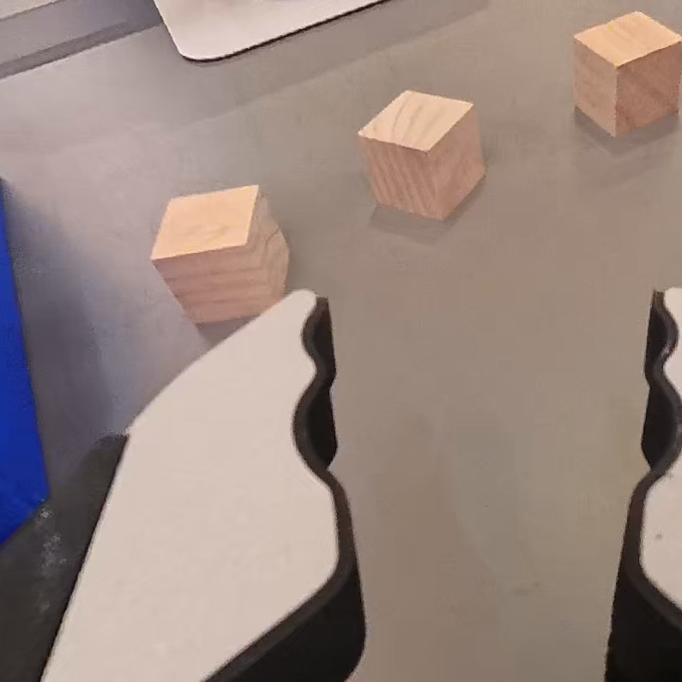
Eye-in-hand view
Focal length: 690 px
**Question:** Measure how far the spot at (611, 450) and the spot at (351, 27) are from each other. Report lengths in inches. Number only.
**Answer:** 14.4

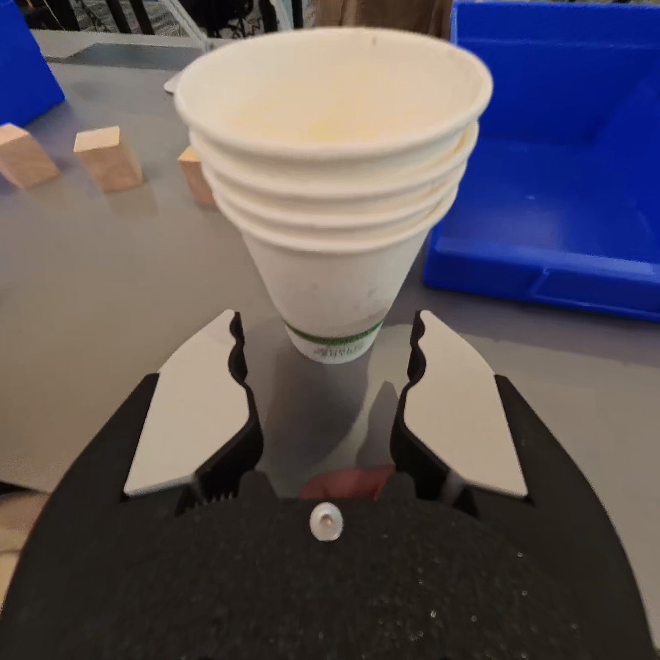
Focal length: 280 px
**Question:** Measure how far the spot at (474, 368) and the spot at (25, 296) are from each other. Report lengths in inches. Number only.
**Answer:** 12.1

